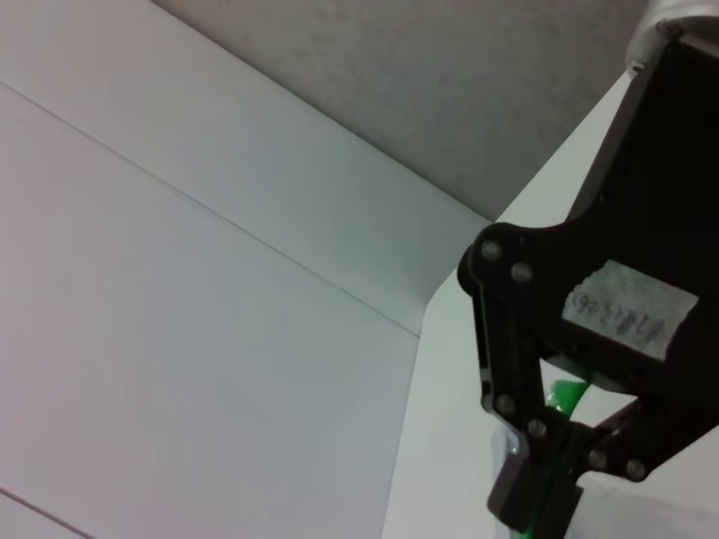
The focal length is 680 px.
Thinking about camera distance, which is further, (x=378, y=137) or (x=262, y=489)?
(x=378, y=137)

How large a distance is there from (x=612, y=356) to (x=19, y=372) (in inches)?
17.93

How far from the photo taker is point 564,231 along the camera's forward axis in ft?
0.510

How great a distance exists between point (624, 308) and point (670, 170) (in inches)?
1.33

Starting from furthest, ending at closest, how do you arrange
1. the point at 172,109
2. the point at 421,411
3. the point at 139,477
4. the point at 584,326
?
the point at 172,109 → the point at 421,411 → the point at 139,477 → the point at 584,326

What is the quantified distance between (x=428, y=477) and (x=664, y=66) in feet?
1.399

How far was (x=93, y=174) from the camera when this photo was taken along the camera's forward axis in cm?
67.6

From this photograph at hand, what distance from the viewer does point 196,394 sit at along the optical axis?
0.559 m

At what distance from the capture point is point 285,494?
1.764 feet

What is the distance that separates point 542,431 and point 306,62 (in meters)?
0.887

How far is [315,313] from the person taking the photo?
27.65 inches

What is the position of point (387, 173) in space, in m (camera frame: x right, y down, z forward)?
(0.050, -0.143, 0.983)

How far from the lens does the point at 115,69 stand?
813mm

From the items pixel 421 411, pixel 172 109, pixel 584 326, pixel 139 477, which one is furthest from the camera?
pixel 172 109

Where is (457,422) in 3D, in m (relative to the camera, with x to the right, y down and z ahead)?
(0.083, 0.118, 0.537)

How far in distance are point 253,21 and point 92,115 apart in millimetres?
310

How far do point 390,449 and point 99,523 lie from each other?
0.873 ft

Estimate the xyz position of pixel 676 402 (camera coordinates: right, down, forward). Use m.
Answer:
(0.070, 0.028, 0.150)

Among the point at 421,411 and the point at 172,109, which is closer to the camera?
the point at 421,411

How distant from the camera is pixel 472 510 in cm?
43.9

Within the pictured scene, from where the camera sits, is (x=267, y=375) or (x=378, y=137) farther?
(x=378, y=137)

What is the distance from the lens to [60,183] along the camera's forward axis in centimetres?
64.4

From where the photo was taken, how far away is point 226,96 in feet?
2.959
